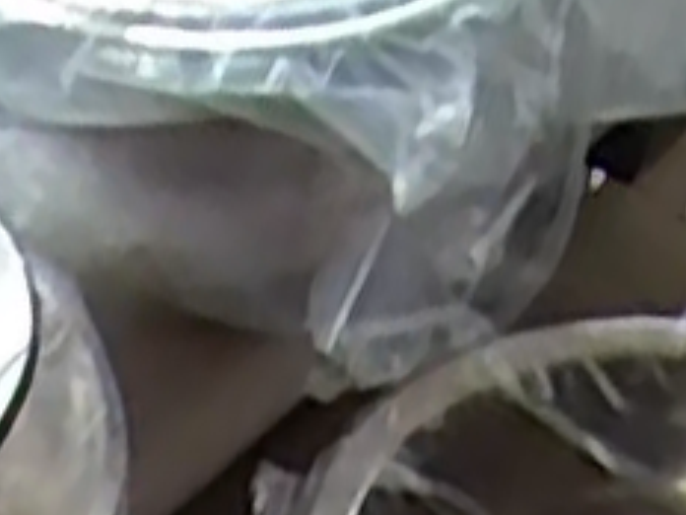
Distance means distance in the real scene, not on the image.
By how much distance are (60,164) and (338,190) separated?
0.360 ft

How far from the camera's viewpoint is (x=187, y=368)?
0.781m

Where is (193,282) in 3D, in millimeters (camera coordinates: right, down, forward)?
(-54, 9, 677)

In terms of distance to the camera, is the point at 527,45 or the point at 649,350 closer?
the point at 527,45

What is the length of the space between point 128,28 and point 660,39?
335 millimetres

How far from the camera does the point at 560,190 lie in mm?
813

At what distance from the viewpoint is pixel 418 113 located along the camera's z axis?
0.596 metres

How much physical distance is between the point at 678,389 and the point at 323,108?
0.243 m

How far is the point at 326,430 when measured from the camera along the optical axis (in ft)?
2.246

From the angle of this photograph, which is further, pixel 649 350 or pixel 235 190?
pixel 649 350

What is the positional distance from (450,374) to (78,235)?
15.4cm

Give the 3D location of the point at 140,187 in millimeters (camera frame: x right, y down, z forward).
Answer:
(-72, -25, 663)

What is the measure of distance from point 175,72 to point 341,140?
5.9cm

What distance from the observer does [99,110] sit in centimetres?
60.8

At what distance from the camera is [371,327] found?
0.661 metres

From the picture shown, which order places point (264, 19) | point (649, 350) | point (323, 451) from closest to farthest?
point (264, 19), point (323, 451), point (649, 350)

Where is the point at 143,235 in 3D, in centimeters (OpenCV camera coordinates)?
(-7.2, -0.8, 67.2)

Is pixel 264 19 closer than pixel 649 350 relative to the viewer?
Yes

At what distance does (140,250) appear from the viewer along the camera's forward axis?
675mm

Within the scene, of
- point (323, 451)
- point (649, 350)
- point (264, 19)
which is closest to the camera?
point (264, 19)

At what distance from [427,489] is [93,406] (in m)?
0.135

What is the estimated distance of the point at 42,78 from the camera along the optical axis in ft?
1.957

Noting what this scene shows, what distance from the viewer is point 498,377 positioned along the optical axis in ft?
2.417
